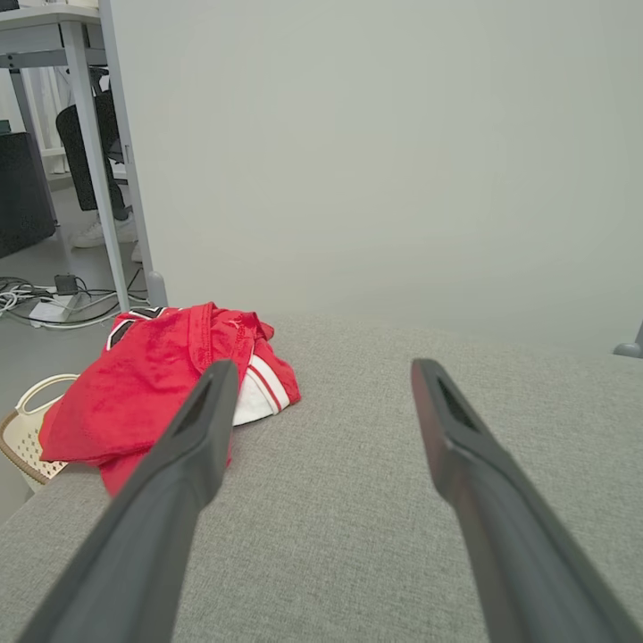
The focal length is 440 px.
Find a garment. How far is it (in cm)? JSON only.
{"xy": [110, 416], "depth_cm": 30.8}
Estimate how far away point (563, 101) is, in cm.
61.2
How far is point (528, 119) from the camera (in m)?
0.636
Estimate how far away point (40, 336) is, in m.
1.265
